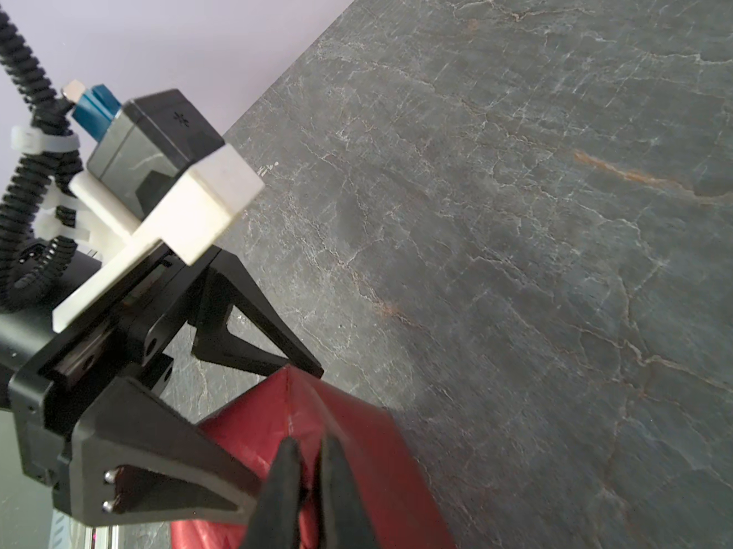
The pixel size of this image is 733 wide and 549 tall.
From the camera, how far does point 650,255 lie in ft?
0.797

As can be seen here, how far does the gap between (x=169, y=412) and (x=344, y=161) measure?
0.317 meters

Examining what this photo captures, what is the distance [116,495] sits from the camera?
0.131 metres

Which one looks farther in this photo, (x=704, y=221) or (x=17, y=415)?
(x=704, y=221)

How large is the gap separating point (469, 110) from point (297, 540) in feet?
1.138

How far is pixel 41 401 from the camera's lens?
11.1 cm

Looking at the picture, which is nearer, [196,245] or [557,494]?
[196,245]

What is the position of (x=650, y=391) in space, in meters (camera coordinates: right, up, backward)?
(0.142, -0.055, -0.222)

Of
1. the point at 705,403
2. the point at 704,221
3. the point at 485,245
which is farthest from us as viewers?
the point at 485,245

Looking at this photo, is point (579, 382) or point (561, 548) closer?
point (561, 548)

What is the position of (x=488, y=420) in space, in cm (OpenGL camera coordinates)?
(7.2, -8.2, -24.9)

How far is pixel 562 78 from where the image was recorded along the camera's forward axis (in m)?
0.310

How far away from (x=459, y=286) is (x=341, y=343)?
104 millimetres

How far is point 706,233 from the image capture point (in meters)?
0.235

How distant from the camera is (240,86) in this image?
0.546 m

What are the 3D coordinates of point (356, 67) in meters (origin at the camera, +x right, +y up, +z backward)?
(-0.014, 0.242, -0.450)

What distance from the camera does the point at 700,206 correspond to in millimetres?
240

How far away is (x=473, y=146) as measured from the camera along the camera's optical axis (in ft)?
1.070

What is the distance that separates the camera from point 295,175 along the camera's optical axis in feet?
1.410

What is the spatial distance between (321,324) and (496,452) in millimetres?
157

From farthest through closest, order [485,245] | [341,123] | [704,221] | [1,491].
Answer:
[1,491] > [341,123] > [485,245] > [704,221]

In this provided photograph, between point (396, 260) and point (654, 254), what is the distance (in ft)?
0.522

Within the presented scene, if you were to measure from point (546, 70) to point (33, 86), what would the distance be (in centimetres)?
34.8
